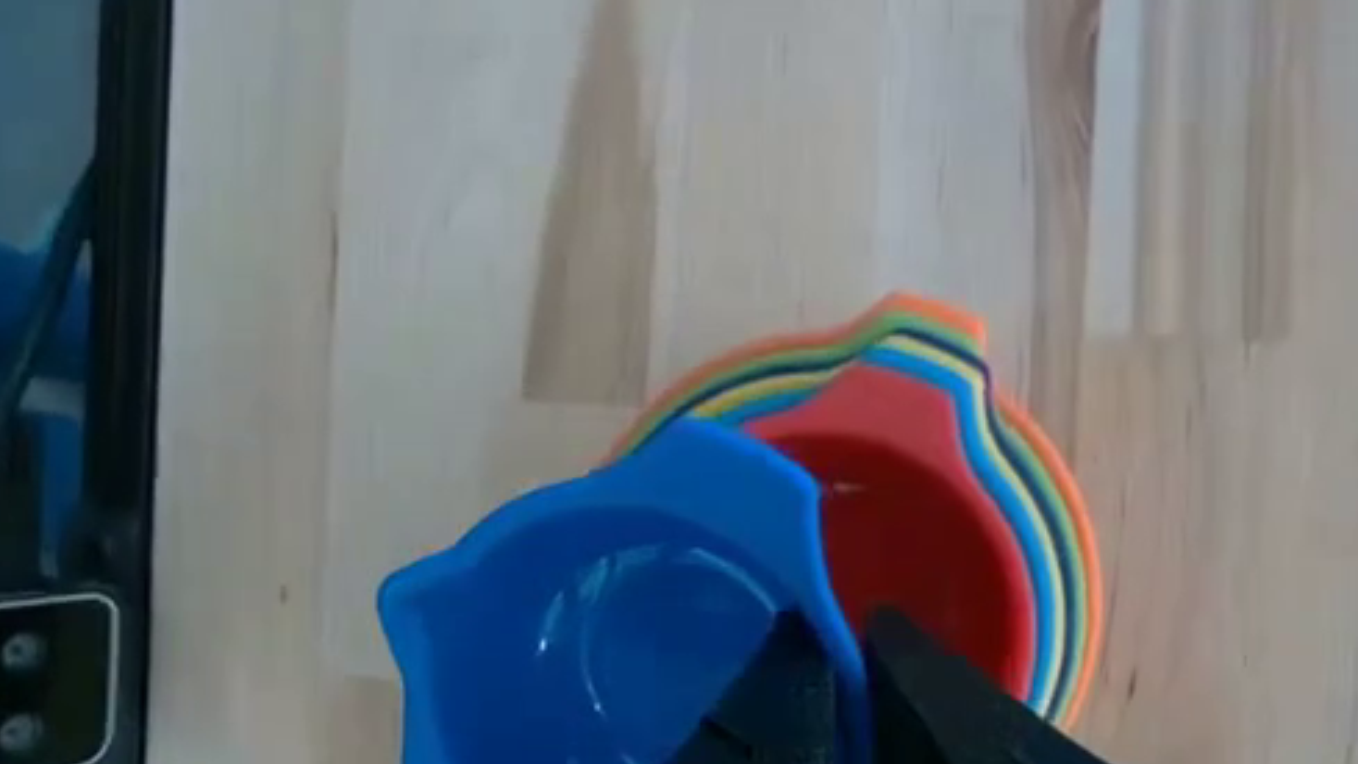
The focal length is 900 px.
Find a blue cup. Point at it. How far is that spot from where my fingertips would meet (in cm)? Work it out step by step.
Where the fingertips would meet: at (850, 644), depth ~ 10.9 cm
Blue cup: at (581, 623), depth ~ 11.4 cm
Ahead = object depth - fingertip depth = 11.4 - 10.9 = 0.5 cm
Right of the fingertips ~ -3.3 cm
Down from the fingertips ~ -0.2 cm
Straight-line distance = sqrt(ahead**2 + right**2 + down**2) = sqrt(0.5**2 + (-3.3)**2 + (-0.2)**2) = 3.3 cm
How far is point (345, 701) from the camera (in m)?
0.22
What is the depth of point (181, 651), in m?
0.23
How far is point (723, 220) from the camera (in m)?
0.20
